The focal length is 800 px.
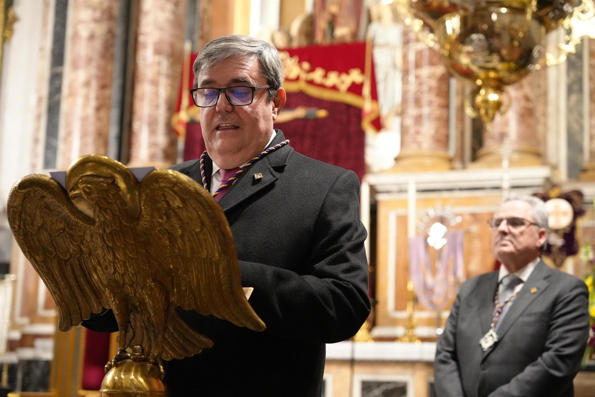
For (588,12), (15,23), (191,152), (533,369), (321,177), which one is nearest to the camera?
(321,177)

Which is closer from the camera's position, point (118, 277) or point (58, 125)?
point (118, 277)

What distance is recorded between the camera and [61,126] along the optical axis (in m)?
7.73

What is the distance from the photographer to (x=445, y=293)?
605 cm

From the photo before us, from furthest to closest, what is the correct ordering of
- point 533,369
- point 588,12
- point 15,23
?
1. point 15,23
2. point 588,12
3. point 533,369

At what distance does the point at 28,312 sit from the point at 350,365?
346cm

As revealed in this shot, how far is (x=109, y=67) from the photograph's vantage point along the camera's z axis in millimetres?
7715

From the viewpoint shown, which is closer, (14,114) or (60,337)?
(60,337)

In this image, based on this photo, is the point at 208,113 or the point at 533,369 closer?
the point at 208,113

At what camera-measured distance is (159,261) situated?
167cm

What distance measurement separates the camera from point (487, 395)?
377 cm

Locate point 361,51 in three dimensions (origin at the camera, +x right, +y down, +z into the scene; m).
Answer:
(0.56, -1.27, 6.93)

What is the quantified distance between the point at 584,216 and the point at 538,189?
15.9 inches

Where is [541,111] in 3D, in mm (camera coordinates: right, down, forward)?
(2083, -743, 6805)

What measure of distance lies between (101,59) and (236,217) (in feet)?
20.1

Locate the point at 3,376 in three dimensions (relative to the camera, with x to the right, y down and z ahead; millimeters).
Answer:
(-2711, 1637, 7359)

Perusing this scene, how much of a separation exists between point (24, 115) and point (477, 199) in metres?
4.78

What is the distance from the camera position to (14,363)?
7418mm

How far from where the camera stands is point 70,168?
1580 mm

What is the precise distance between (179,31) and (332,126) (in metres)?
2.01

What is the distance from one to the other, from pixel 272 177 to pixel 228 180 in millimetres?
110

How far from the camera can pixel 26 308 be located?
7.54 m

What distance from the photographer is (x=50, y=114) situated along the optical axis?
25.6ft
